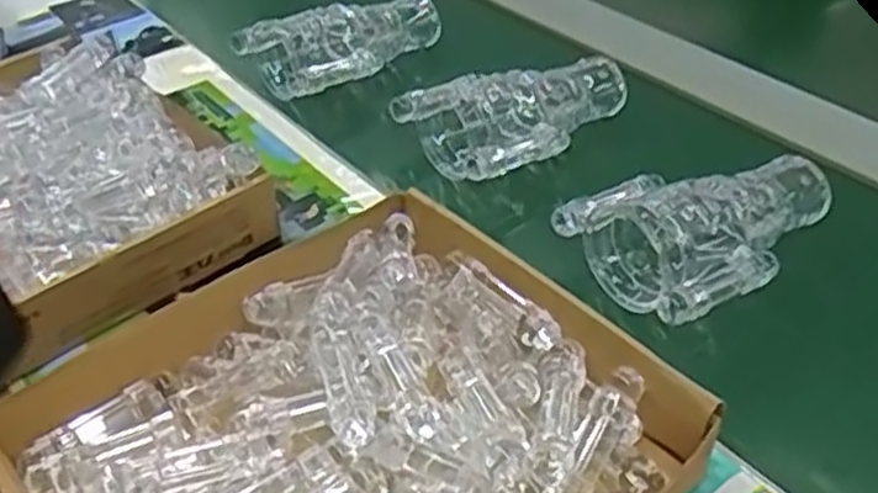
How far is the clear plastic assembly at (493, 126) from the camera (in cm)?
75.9
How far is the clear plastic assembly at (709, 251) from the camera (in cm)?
63.3
